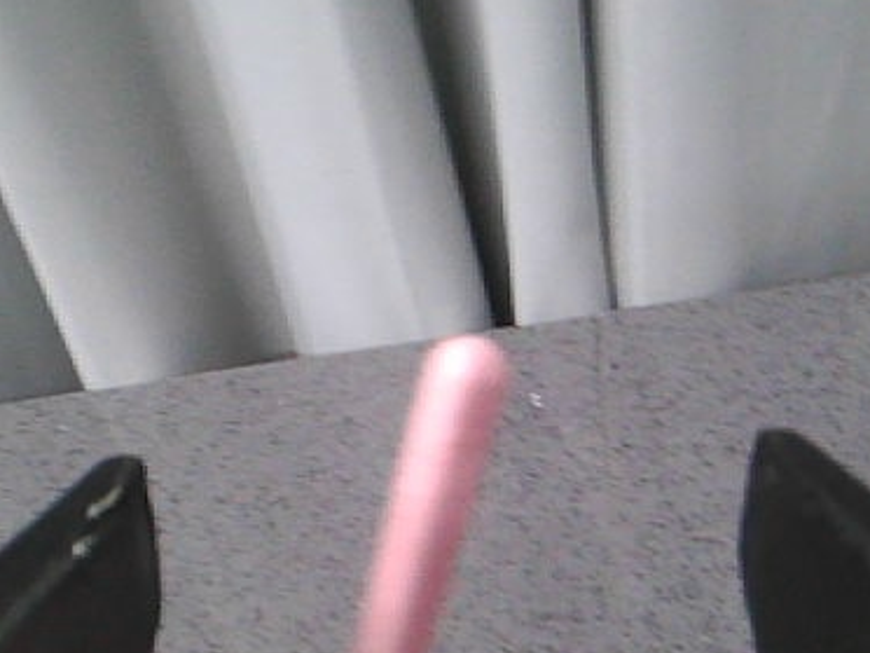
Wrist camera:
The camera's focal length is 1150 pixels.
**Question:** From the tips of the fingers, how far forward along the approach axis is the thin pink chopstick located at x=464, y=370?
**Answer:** 1.2 centimetres

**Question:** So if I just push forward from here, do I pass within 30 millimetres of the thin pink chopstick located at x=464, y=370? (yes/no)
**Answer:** yes

